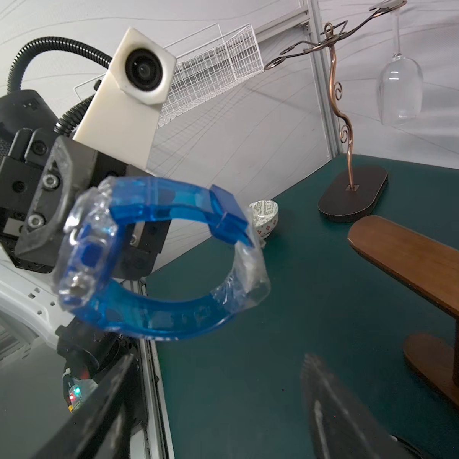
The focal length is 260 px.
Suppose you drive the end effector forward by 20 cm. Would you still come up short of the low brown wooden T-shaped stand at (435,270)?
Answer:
No.
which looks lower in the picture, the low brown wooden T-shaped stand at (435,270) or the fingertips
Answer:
The fingertips.
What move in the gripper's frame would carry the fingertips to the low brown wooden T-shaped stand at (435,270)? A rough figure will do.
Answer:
Right 19 cm, down 5 cm and forward 12 cm.
